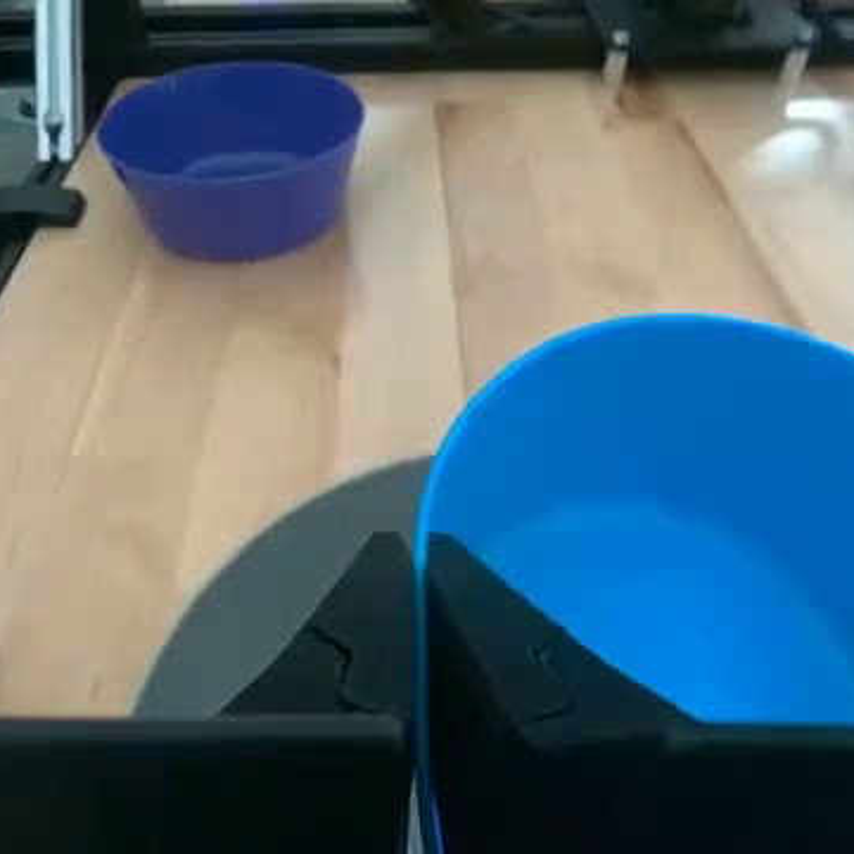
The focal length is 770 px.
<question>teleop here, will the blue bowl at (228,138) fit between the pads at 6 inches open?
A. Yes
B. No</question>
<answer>A</answer>
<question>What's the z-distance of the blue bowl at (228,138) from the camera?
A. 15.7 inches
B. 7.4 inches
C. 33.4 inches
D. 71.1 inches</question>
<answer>A</answer>
